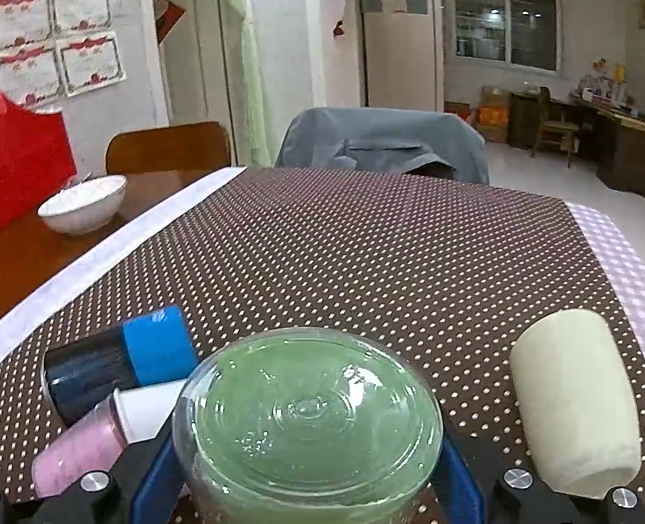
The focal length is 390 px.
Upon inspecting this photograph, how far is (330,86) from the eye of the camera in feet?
7.881

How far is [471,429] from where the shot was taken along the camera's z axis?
0.231 metres

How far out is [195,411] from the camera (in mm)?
89

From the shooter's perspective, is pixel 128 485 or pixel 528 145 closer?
pixel 128 485

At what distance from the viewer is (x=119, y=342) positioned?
229mm

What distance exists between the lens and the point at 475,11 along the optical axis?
150.42 inches

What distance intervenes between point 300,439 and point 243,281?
12.94 inches

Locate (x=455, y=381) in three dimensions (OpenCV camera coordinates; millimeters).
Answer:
(99, 86, 269)

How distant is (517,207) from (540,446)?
46.2 cm

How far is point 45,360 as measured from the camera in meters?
0.211

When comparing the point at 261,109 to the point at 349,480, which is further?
the point at 261,109

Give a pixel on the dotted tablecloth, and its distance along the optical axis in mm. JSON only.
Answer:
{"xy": [369, 266], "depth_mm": 419}

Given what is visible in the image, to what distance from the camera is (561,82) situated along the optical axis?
12.630 feet

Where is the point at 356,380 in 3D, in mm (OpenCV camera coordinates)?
(9, 30, 97)

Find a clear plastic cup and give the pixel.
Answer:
(308, 464)

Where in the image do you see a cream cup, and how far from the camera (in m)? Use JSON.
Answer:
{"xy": [573, 393], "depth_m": 0.175}

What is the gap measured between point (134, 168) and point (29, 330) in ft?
2.567

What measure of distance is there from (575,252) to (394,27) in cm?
355.3

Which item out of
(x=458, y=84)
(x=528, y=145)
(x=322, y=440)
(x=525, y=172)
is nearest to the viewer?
(x=322, y=440)

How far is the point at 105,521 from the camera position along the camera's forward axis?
2.23 inches
